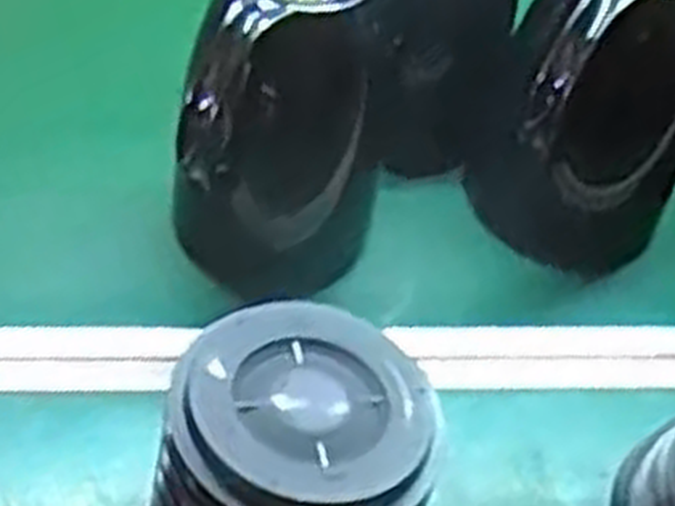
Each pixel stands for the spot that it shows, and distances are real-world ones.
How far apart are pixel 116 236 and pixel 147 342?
0.094m

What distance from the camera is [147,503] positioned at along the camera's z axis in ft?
2.048

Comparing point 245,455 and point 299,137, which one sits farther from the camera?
point 299,137

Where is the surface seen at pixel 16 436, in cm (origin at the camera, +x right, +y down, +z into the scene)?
(-17.3, 9.9, 65.1)

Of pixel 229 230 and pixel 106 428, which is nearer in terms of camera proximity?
pixel 106 428

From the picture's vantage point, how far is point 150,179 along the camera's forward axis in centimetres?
79.7

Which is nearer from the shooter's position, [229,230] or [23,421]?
[23,421]

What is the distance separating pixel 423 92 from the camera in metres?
0.841

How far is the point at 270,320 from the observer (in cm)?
57.6

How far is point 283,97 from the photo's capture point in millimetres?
725

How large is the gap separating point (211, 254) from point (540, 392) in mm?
212

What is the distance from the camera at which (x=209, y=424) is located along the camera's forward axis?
0.527 metres

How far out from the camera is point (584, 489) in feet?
2.288

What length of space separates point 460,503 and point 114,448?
0.608ft

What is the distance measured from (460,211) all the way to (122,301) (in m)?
0.231

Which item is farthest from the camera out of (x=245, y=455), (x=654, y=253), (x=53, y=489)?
(x=654, y=253)

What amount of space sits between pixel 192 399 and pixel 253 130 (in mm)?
235

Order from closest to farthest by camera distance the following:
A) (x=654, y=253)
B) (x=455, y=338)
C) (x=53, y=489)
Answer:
(x=53, y=489)
(x=455, y=338)
(x=654, y=253)

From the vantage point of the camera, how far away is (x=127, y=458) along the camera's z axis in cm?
64.1

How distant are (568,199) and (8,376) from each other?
0.367 m

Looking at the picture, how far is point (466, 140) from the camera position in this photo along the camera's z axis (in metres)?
0.856

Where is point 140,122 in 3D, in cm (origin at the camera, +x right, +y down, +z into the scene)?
(-13.6, -9.0, 83.0)

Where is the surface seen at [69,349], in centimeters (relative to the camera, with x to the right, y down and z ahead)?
(-15.3, 5.6, 69.1)
